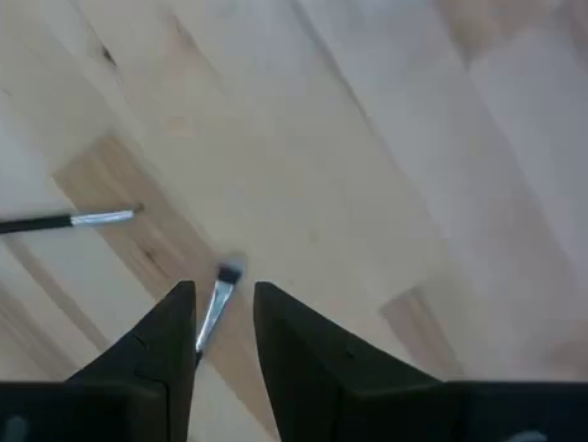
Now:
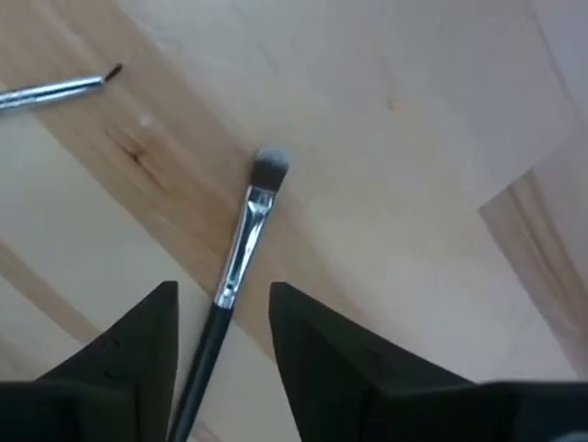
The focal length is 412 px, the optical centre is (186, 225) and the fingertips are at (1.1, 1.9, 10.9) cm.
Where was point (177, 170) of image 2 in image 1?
[174, 265]
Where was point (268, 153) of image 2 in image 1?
[231, 261]
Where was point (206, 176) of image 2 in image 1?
[192, 271]
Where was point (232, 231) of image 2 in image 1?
[205, 305]
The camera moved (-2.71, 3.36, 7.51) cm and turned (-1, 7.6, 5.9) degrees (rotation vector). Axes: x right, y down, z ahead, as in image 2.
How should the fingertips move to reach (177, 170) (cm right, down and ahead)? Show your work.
Match in image 1: (174, 265)
Lens distortion: small
With the camera's turn undone = (174, 265) rotated by (1, -7.6, -5.9) degrees = (123, 262)
Parallax in y = 262 - 170 = 92 px
Pixels from centre = 262 - 225 = 37 px
Depth = (focal length * move down - pixels from centre * move ahead) / parallax = (412 * 3.36 - 37 * 7.51) / 92 = (1384.32 - 277.87) / 92 = 1106.45 / 92 = 12.0 cm
Right of the camera = (x - centre x) * depth / focal length = (177 - 186) * 12.0 / 412 = -0.3 cm
Down from the camera = (y - centre y) * depth / focal length = (170 - 225) * 12.0 / 412 = -1.6 cm
From the fingertips = (right, down, depth) - fingertips = (-0.3, -1.6, 12.0) - (1.1, 1.9, 10.9) = (-1.4, -3.5, 1.1) cm
Between the fingers? no
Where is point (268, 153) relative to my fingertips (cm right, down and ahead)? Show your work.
Match in image 1: (231, 261)
Lens distortion: small
With the camera's turn undone = (231, 261) rotated by (1, -7.6, -5.9) degrees = (179, 252)
Parallax in y = 252 - 153 = 99 px
Pixels from centre = 252 - 225 = 27 px
Depth = (focal length * move down - pixels from centre * move ahead) / parallax = (412 * 3.36 - 27 * 7.51) / 99 = (1384.32 - 202.77) / 99 = 1181.55 / 99 = 11.9 cm
Right of the camera = (x - centre x) * depth / focal length = (268 - 186) * 11.9 / 412 = 2.4 cm
Down from the camera = (y - centre y) * depth / focal length = (153 - 225) * 11.9 / 412 = -2.1 cm
From the fingertips = (right, down, depth) - fingertips = (2.4, -2.1, 11.9) - (1.1, 1.9, 10.9) = (1.3, -4.0, 1.0) cm
Between the fingers? no
